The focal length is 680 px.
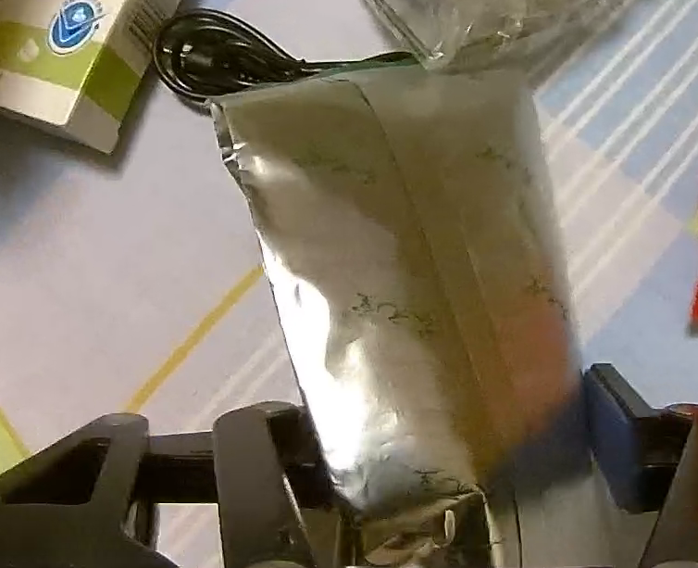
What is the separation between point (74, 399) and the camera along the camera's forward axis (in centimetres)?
19.2

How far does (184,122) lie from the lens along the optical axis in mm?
198

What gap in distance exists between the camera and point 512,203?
0.116 metres

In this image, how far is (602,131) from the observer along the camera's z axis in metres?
0.175

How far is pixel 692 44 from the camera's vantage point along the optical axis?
173 mm

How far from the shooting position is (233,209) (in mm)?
190

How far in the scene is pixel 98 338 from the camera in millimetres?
193

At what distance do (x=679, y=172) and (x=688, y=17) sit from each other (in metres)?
0.051

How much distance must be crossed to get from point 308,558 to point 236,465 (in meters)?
0.022

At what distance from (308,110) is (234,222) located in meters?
0.080

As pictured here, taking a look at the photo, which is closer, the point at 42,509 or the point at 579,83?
the point at 42,509

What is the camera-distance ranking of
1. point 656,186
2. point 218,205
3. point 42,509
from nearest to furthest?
point 42,509 → point 656,186 → point 218,205

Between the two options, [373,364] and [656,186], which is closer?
[373,364]

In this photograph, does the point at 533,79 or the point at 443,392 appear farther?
the point at 533,79

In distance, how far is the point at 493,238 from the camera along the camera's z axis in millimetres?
113

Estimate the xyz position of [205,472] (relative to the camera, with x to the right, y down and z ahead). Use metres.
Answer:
(-0.020, 0.026, 0.093)

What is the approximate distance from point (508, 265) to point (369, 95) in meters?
0.038

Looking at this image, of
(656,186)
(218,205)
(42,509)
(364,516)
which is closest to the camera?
(42,509)

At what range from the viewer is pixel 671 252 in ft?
0.545

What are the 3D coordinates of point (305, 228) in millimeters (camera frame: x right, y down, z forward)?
(-7, -9, 111)

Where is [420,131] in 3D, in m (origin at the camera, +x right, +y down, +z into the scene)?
(0.012, -0.026, 0.115)

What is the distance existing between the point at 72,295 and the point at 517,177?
0.140 metres
